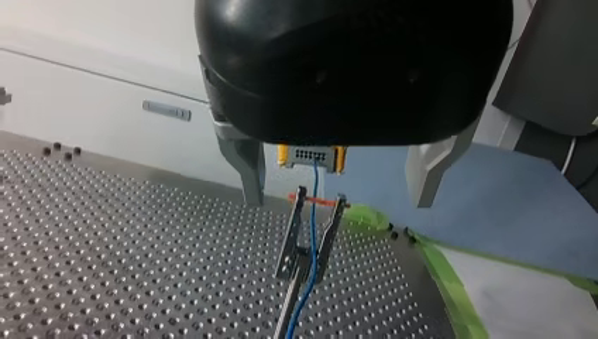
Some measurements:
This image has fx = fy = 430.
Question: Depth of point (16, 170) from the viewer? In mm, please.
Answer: approximately 538 mm

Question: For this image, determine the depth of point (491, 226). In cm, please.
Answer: approximately 83.5 cm

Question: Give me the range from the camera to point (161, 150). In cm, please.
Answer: approximately 112.7 cm

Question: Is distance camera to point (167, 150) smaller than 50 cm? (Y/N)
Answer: N

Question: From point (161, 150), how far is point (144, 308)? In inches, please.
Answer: approximately 32.1 in

